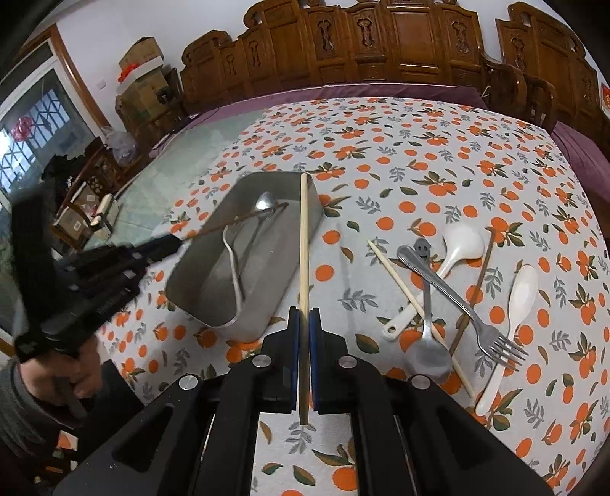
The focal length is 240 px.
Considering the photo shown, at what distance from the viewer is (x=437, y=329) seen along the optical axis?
18.7 centimetres

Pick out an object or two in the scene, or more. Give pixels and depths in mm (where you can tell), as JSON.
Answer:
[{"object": "white-handled utensil", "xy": [233, 267], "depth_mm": 286}, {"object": "pale wooden chopstick", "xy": [304, 244]}, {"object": "dark chopstick", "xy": [475, 294], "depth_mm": 190}, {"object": "steel fork", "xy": [458, 301], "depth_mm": 186}, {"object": "metal tray", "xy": [294, 263]}, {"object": "steel spoon", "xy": [427, 343], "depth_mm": 171}]

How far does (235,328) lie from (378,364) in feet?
0.436

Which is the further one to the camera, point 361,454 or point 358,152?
point 358,152

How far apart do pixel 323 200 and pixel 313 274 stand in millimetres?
118

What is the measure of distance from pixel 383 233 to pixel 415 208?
0.196 feet

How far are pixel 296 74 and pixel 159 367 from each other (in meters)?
1.477

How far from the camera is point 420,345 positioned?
0.173m

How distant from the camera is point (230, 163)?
484 mm

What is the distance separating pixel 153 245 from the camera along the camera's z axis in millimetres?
176

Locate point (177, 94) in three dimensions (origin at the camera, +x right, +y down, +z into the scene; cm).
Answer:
(-105.5, -136.2, 139.9)

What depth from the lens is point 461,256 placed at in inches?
7.95

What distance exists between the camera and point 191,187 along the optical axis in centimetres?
48.0

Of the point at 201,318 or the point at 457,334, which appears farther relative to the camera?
the point at 201,318

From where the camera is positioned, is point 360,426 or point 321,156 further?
point 321,156

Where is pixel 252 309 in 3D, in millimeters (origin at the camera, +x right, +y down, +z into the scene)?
(-47, 48, 210)

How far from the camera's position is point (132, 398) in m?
0.222

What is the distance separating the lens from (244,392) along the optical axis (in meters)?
0.064
